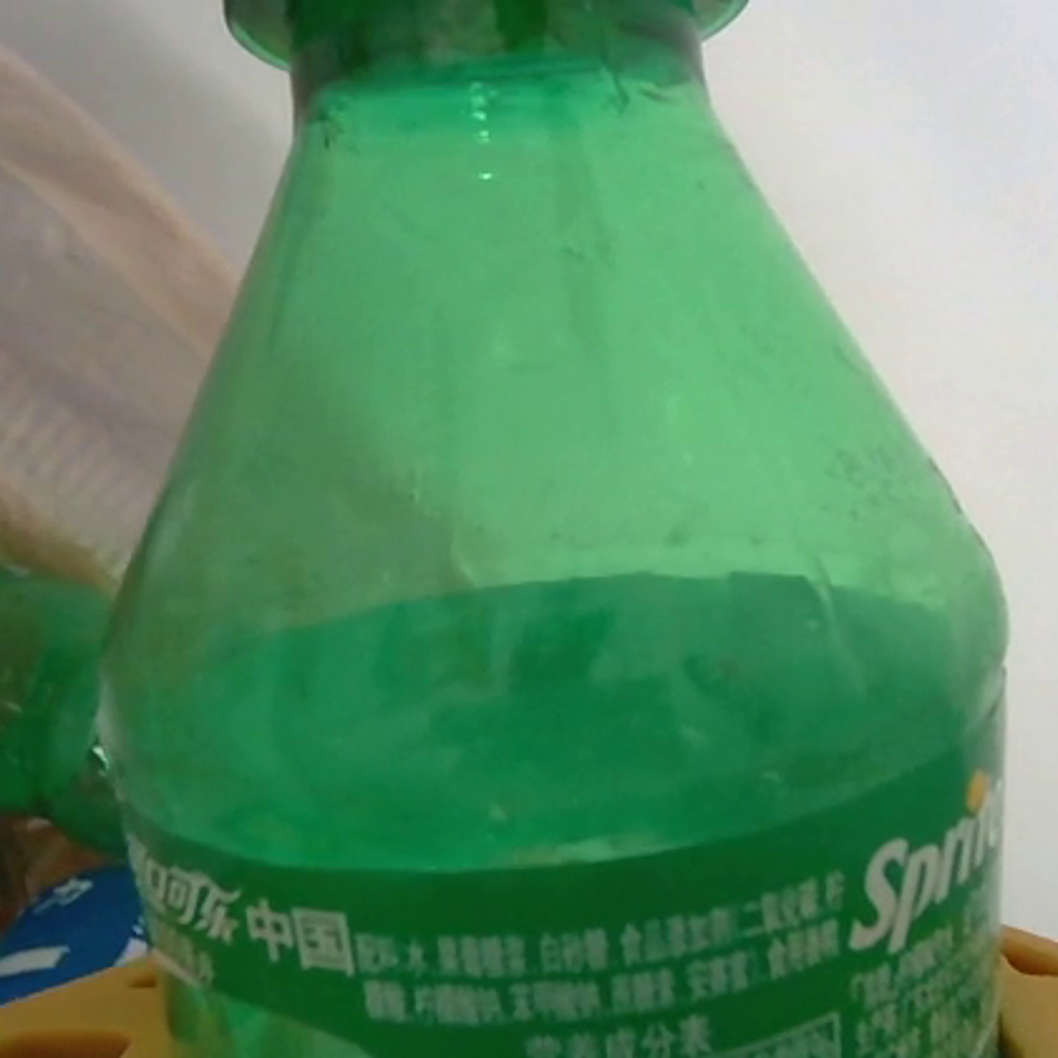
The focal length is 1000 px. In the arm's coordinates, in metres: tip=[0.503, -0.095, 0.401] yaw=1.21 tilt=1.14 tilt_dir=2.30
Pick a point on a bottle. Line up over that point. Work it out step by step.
Bottle: pixel (552, 706)
Spot straight below the gripper: (598, 974)
Gap right in the picture: about -0.036 m
Gap up in the picture: about 0.007 m
Picture right, in the arm's axes = (cos(yaw), sin(yaw)) = (cos(1.21), sin(1.21)) = (0.353, 0.936)
Picture up, in the arm's axes = (-sin(yaw), cos(yaw)) = (-0.936, 0.353)
Move = gap right * picture right + gap up * picture up = -0.036 * (0.353, 0.936) + 0.007 * (-0.936, 0.353) = (-0.019, -0.031) m
New position = tip + move = (0.503, -0.095) + (-0.019, -0.031) = (0.484, -0.126) m
Length of the move = sqrt((-0.019)^2 + (-0.031)^2) = 0.036 m
Lined up before the move (within 0.02 m)? 0.036 >= 0.02, so no
